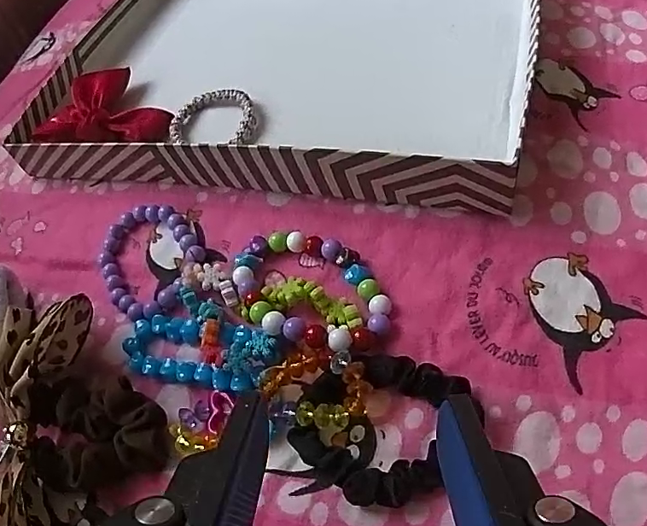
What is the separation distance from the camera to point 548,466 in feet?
0.55

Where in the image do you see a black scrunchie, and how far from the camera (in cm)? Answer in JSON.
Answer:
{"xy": [408, 441], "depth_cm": 18.8}

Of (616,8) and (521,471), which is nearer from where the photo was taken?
(521,471)

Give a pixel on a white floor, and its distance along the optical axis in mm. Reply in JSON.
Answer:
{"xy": [368, 53], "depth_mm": 311}

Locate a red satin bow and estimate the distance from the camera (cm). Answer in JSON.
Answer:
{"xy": [105, 112], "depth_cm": 32.4}

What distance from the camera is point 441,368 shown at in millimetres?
200

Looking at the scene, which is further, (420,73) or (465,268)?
(420,73)

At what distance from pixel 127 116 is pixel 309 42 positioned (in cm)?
12.9

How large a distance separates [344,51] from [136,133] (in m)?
0.14

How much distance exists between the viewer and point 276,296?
0.22 meters

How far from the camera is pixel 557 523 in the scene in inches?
2.74

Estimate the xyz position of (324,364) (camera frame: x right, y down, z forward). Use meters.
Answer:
(0.000, 0.039, 0.202)

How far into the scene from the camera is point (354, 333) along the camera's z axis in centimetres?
20.6

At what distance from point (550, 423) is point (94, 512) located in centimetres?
19.4

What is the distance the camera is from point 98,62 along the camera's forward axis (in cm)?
37.7

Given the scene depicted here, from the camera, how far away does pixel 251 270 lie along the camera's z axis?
0.24 m

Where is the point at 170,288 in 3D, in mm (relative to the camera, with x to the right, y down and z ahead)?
(-74, 12, 247)

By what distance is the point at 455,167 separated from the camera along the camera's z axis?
20.6cm

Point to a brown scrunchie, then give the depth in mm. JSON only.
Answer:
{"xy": [101, 423], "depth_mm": 208}

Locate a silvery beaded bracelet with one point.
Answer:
(216, 116)

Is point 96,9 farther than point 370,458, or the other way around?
point 96,9

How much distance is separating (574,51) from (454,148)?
0.377 ft
